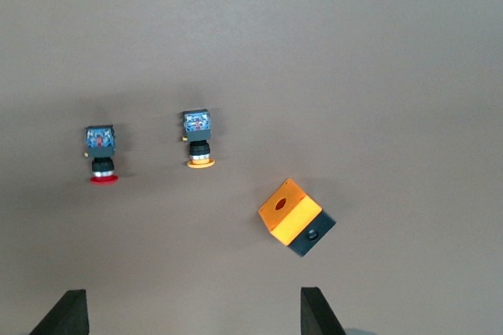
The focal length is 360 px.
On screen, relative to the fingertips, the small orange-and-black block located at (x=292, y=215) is higher.
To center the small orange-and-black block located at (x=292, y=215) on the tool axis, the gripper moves 11.5 cm to the right and 5.0 cm down.
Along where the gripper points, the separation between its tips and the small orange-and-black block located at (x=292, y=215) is 32.5 cm.
